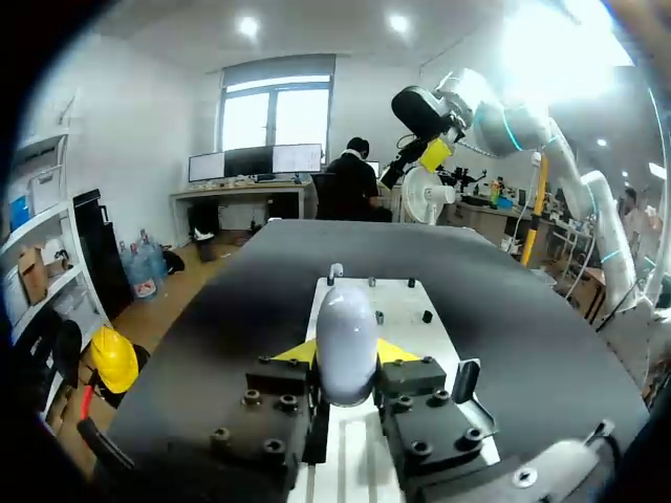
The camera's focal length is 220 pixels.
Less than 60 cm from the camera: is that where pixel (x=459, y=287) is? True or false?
true
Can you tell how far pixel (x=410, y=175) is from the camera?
114 cm
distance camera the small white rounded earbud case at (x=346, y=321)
8 cm
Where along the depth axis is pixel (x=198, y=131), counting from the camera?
219 cm
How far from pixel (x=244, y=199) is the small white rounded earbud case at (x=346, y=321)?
300 cm
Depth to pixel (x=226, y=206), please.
268 cm
